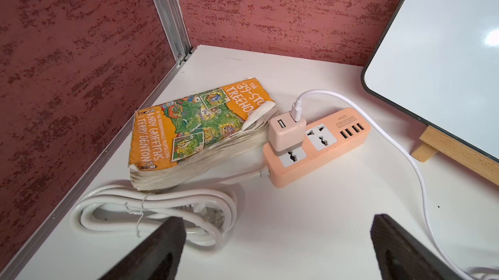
**Question:** How far should the hand move laterally to line up with the white board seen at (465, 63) (millimeters)? Positive means right.
**Answer:** +227

**Question:** From the fingertips, how far forward (along the gripper axis) is the white board (millimeters)?
**Answer:** 176

